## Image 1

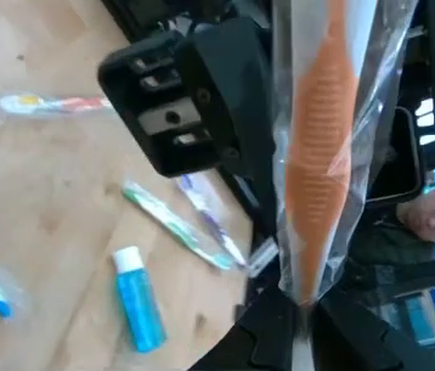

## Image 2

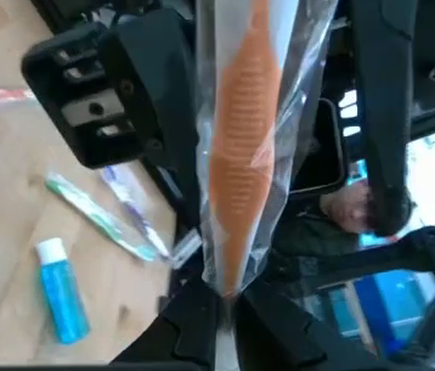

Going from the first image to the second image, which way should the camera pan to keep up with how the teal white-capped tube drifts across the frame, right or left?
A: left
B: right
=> A
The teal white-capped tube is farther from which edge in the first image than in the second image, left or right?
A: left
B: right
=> A
